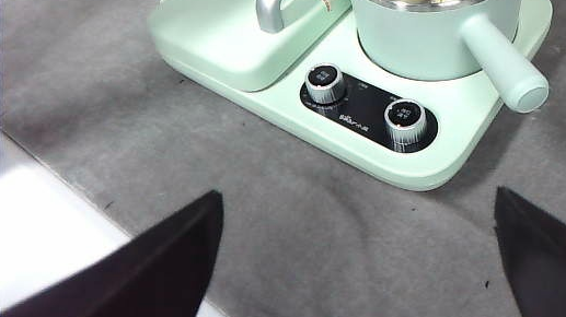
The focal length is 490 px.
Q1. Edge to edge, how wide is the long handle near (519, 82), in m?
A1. My estimate is 0.027 m.

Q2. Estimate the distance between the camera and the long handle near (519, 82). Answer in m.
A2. The camera is 0.336 m from the long handle near (519, 82).

